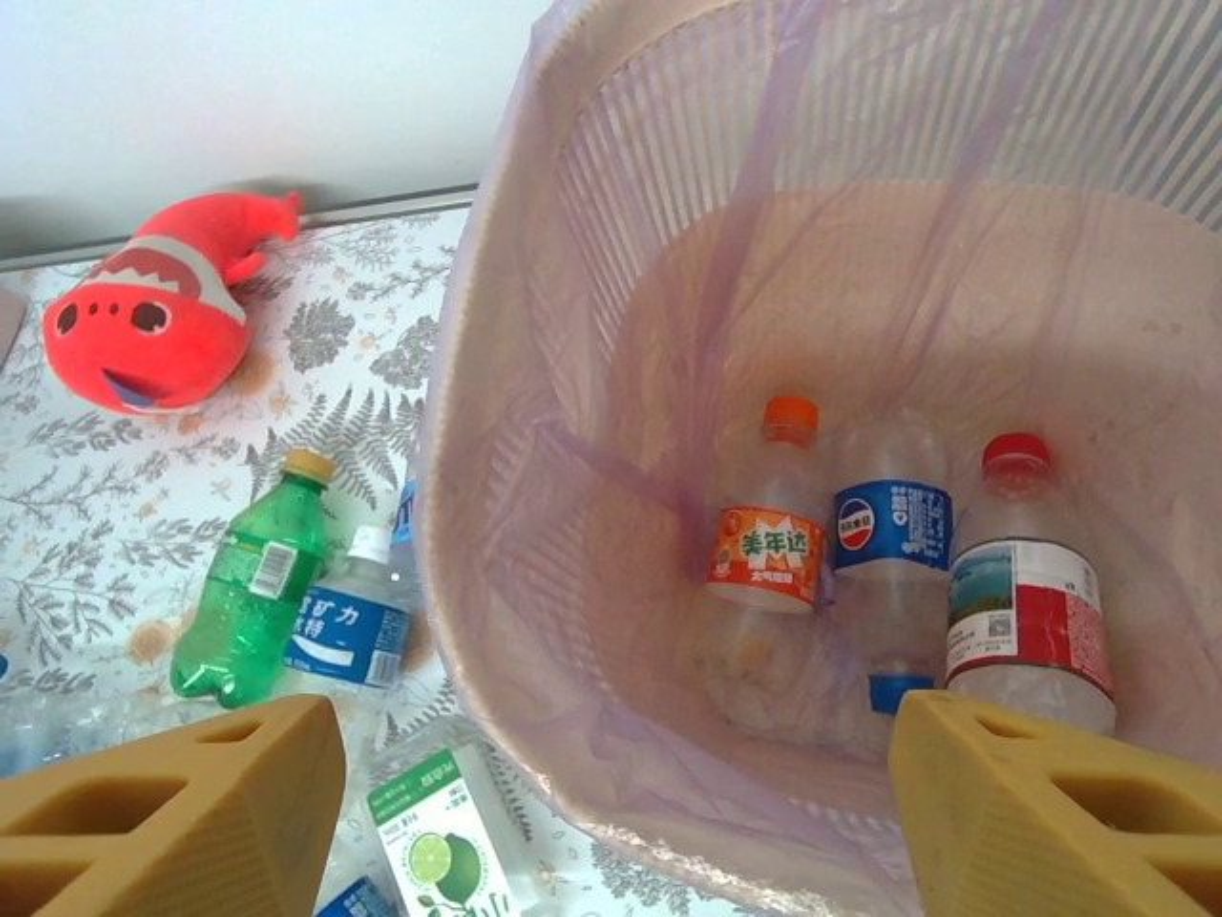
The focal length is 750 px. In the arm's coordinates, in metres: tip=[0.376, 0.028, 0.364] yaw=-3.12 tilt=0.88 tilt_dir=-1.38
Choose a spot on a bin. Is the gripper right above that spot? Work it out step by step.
Bin: at (944, 209)
Going straight down, the gripper lands at: (740, 763)
Gap right in the image ~ 0.098 m
Gap up in the image ~ 0.193 m
Image right, in the arm's axes = (cos(yaw), sin(yaw)) = (cos(-3.12), sin(-3.12)) = (-1.000, -0.022)
Image up, in the arm's axes = (-sin(yaw), cos(yaw)) = (0.022, -1.000)
Move = gap right * image right + gap up * image up = 0.098 * (-1.000, -0.022) + 0.193 * (0.022, -1.000) = (-0.094, -0.195) m
Target = tip + move = (0.376, 0.028) + (-0.094, -0.195) = (0.282, -0.167) m
Length of the move = sqrt((-0.094)**2 + (-0.195)**2) = 0.216 m
Lined up (within 0.02 m)? 0.216 >= 0.02, so no
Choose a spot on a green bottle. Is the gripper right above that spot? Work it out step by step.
Green bottle: at (273, 545)
Going straight down, the gripper lands at: (740, 763)
Gap right in the image ~ -0.267 m
Gap up in the image ~ 0.122 m
Image right, in the arm's axes = (cos(yaw), sin(yaw)) = (cos(-3.12), sin(-3.12)) = (-1.000, -0.022)
Image up, in the arm's axes = (-sin(yaw), cos(yaw)) = (0.022, -1.000)
Move = gap right * image right + gap up * image up = -0.267 * (-1.000, -0.022) + 0.122 * (0.022, -1.000) = (0.270, -0.116) m
Target = tip + move = (0.376, 0.028) + (0.270, -0.116) = (0.646, -0.088) m
Length of the move = sqrt(0.270**2 + (-0.116)**2) = 0.294 m
Lined up (within 0.02 m)? 0.294 >= 0.02, so no
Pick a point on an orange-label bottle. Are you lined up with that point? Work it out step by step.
Orange-label bottle: at (770, 549)
Going straight down, the gripper lands at: (740, 763)
Gap right in the image ~ 0.023 m
Gap up in the image ~ 0.101 m
Image right, in the arm's axes = (cos(yaw), sin(yaw)) = (cos(-3.12), sin(-3.12)) = (-1.000, -0.022)
Image up, in the arm's axes = (-sin(yaw), cos(yaw)) = (0.022, -1.000)
Move = gap right * image right + gap up * image up = 0.023 * (-1.000, -0.022) + 0.101 * (0.022, -1.000) = (-0.021, -0.102) m
Target = tip + move = (0.376, 0.028) + (-0.021, -0.102) = (0.355, -0.074) m
Length of the move = sqrt((-0.021)**2 + (-0.102)**2) = 0.104 m
Lined up (within 0.02 m)? 0.104 >= 0.02, so no
